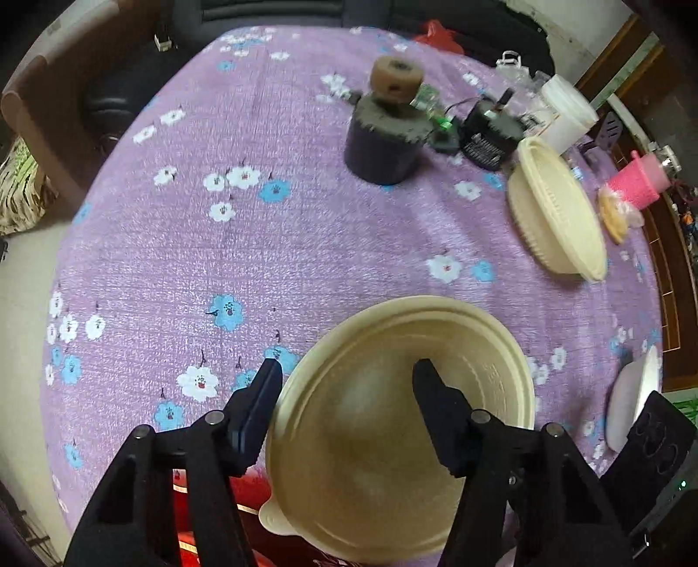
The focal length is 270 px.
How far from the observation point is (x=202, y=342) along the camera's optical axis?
0.14 metres

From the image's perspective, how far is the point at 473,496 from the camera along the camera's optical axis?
46mm

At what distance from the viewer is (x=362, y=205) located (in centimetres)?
18.7

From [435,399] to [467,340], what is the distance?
4.5 cm

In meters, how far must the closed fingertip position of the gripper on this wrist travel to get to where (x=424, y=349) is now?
0.04

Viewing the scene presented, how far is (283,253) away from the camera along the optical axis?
0.17 meters

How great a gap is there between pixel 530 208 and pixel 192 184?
0.853 feet

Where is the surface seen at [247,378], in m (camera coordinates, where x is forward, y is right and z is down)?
(0.145, -0.059, 0.051)

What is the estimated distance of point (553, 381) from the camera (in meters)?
0.18

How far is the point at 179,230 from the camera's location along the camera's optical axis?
157mm

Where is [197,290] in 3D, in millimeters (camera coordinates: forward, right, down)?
(152, -95, -1)

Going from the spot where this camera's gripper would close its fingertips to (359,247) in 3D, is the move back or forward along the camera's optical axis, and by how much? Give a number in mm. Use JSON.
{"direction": "forward", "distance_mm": 47}

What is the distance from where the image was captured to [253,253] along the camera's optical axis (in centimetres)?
16.5

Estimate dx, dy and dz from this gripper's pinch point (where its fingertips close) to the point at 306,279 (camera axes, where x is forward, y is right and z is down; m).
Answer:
(0.036, -0.026, -0.043)

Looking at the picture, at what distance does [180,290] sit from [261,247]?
0.06m

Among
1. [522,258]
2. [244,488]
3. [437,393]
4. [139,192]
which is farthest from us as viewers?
[522,258]

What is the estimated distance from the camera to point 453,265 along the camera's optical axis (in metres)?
0.18

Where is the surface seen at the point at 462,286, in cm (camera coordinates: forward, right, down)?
(17.9, 8.2, -0.4)

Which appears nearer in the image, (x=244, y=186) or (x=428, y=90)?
(x=244, y=186)

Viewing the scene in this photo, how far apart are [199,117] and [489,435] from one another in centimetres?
30.5

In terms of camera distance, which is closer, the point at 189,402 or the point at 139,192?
the point at 189,402

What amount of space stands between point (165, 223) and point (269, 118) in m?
0.13

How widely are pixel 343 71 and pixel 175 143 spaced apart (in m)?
0.20

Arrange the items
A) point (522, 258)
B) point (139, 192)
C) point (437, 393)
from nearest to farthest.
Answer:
point (437, 393)
point (139, 192)
point (522, 258)

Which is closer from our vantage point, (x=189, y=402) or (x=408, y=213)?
(x=189, y=402)

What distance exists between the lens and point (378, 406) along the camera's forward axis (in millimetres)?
140

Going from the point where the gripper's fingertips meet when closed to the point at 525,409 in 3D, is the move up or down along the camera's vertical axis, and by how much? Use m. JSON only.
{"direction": "down", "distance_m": 0.031}
